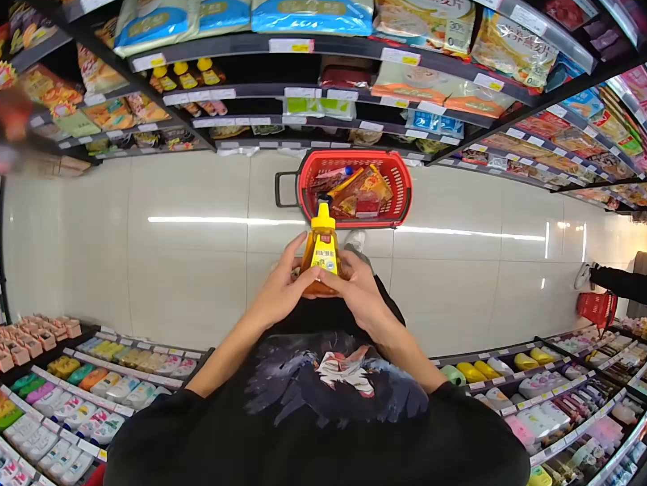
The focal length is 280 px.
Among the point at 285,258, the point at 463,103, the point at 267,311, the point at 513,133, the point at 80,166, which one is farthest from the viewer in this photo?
the point at 80,166

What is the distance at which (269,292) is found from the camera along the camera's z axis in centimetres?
39.1

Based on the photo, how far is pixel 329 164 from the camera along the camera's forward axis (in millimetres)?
1159

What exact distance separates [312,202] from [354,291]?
97.8cm

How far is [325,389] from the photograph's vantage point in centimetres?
28.8

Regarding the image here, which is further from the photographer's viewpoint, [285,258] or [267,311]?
[285,258]

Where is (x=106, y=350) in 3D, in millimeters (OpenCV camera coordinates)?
(-1190, 614, 1091)

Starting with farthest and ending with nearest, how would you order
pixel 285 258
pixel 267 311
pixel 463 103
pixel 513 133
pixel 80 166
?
pixel 80 166 > pixel 513 133 > pixel 463 103 > pixel 285 258 > pixel 267 311

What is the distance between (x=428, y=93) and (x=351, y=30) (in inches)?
14.32

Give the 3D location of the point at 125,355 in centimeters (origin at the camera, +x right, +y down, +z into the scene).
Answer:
(-106.4, 62.8, 112.1)

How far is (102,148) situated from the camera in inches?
42.83

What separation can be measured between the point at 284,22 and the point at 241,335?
60.0 centimetres

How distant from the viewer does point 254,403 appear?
246 millimetres

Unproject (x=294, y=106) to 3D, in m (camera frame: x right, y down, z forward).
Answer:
(-0.096, -0.510, 0.936)

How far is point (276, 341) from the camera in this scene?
0.392 metres

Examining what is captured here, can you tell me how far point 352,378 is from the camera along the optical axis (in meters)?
0.320

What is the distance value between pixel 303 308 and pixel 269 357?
23.10 inches

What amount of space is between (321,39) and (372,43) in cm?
14.8

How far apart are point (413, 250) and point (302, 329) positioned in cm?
78.5

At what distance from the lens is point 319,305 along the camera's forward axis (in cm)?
94.6

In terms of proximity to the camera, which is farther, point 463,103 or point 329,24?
point 463,103

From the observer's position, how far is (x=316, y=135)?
129.8 centimetres
